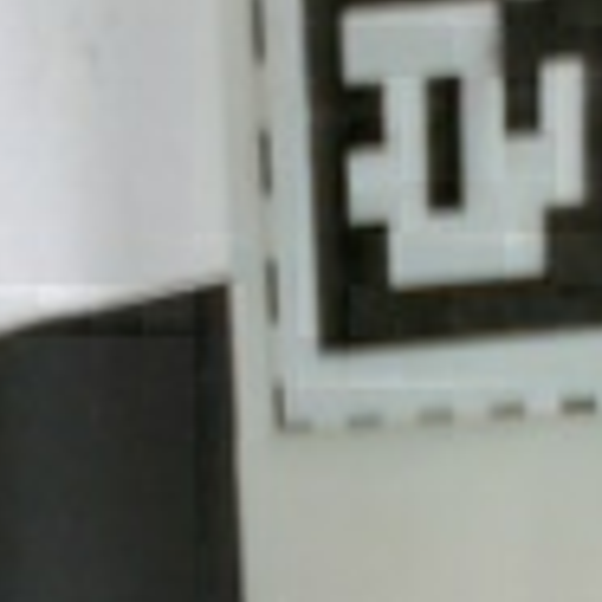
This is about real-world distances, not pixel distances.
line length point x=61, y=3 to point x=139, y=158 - 1.0 centimeters
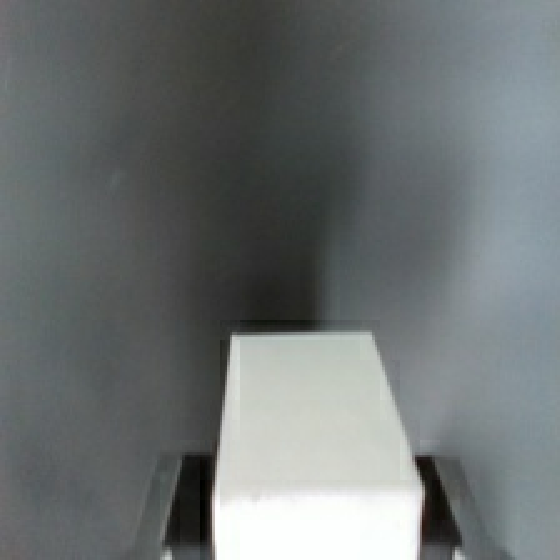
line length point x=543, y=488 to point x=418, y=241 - 6.8 centimeters
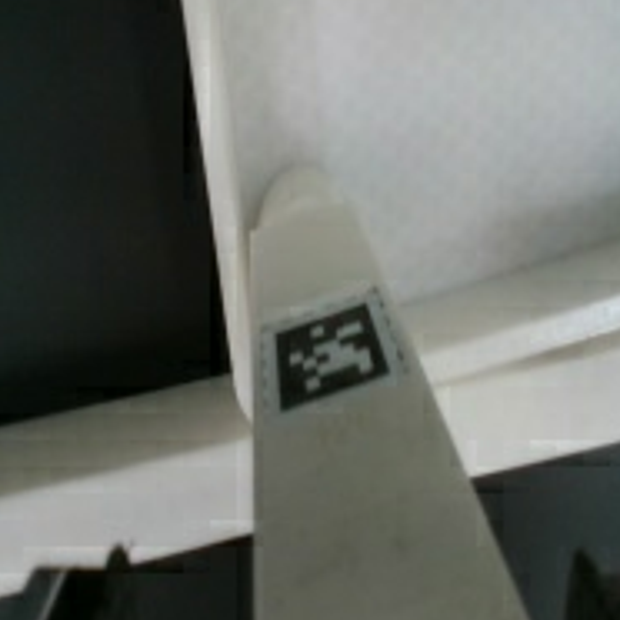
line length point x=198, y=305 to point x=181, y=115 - 3.8 centimeters
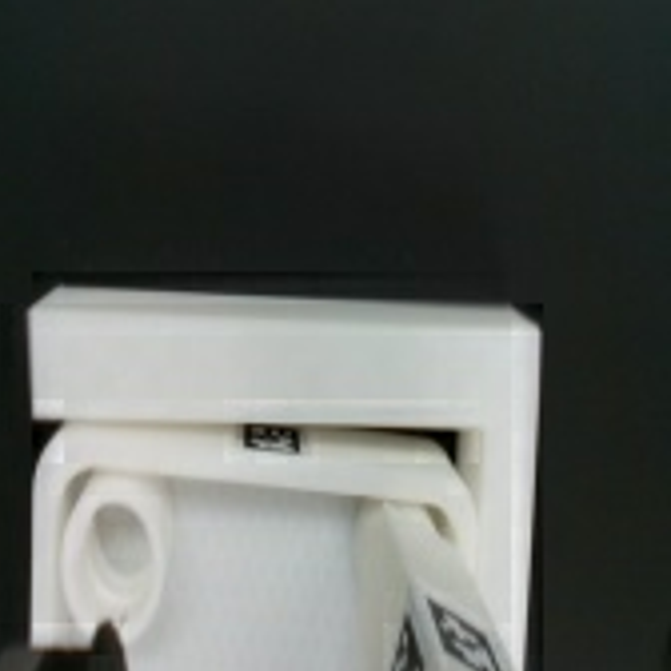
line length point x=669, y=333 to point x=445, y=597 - 13.4 centimeters
